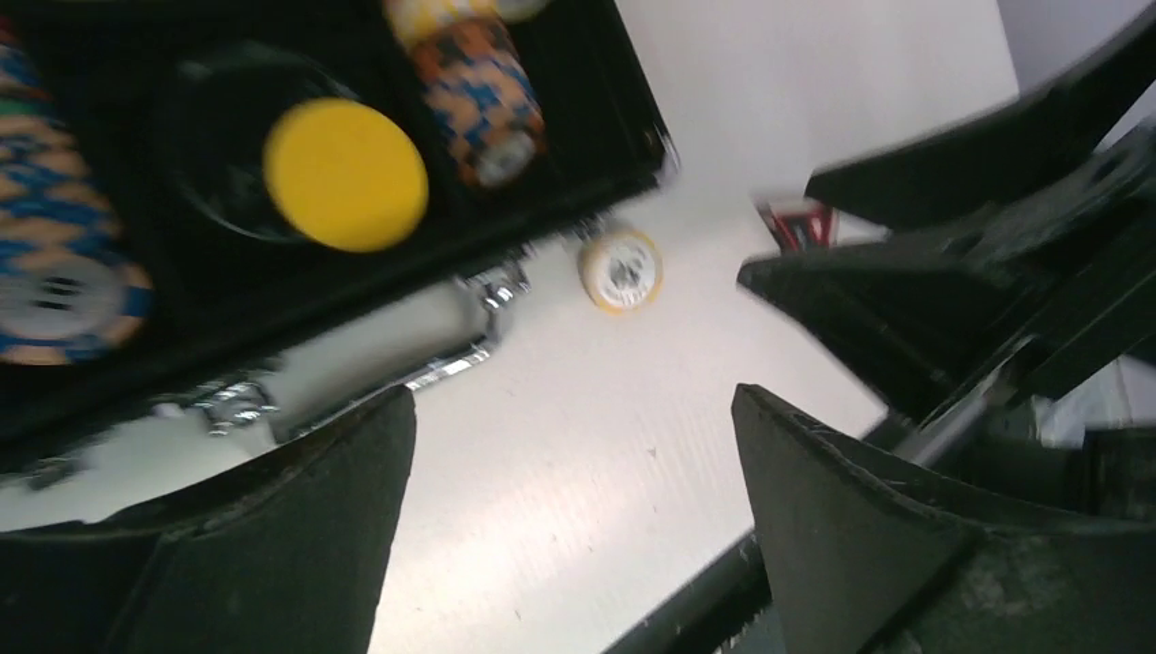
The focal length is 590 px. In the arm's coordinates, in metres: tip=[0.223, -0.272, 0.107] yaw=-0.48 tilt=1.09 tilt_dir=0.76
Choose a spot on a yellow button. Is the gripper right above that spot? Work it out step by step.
Yellow button: pixel (346, 183)
Going straight down, the gripper lands at: (442, 398)
Error right in the image ~ -0.045 m
Error up in the image ~ 0.071 m
Image right, in the arm's axes = (cos(yaw), sin(yaw)) = (cos(-0.48), sin(-0.48)) = (0.887, -0.462)
Image up, in the arm's axes = (-sin(yaw), cos(yaw)) = (0.462, 0.887)
Move = error right * image right + error up * image up = -0.045 * (0.887, -0.462) + 0.071 * (0.462, 0.887) = (-0.007, 0.084) m
Target = tip + move = (0.223, -0.272) + (-0.007, 0.084) = (0.216, -0.188) m
Distance to move = sqrt((-0.007)**2 + 0.084**2) = 0.084 m
Lined up (within 0.02 m)? 0.084 >= 0.02, so no
